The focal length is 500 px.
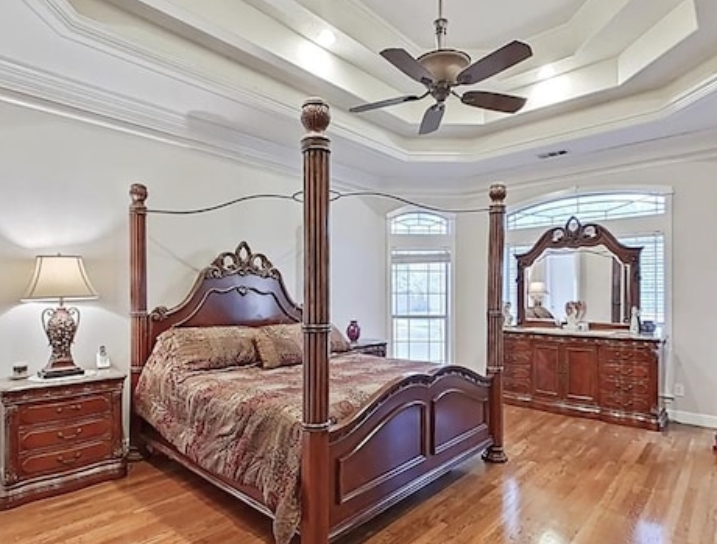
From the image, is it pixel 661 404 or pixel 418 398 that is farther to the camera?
pixel 661 404

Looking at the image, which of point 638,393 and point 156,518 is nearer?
point 156,518

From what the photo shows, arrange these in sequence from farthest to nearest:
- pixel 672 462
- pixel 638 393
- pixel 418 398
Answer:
1. pixel 638 393
2. pixel 672 462
3. pixel 418 398

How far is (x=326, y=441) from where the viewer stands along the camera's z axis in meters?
2.41

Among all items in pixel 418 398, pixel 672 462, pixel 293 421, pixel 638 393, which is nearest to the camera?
pixel 293 421

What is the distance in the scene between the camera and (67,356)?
360cm

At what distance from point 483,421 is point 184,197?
3317mm

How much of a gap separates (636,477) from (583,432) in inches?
45.4

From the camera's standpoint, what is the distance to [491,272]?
415 cm

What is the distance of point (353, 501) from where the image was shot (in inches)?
104

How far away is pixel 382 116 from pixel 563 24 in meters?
1.84

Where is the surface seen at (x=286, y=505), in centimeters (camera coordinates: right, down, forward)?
(-36, 117, 242)

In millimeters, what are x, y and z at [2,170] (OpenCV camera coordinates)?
(-2494, -700, 3571)

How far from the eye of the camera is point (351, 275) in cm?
644

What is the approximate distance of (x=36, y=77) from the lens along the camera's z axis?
3688 millimetres

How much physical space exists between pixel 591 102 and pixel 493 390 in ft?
9.80

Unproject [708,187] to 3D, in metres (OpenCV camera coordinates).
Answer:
(3.52, -0.83, 5.09)

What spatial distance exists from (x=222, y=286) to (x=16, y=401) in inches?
75.9

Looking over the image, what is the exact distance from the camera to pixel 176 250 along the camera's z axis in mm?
4576

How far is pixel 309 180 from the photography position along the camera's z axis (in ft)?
8.12

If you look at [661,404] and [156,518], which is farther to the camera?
[661,404]

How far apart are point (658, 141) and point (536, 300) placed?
2124mm

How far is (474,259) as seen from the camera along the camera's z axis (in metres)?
6.83
